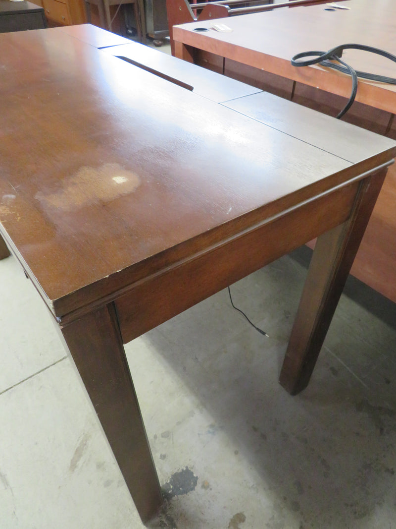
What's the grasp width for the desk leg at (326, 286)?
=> 0.3 ft
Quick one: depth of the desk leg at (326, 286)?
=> 3.9 ft
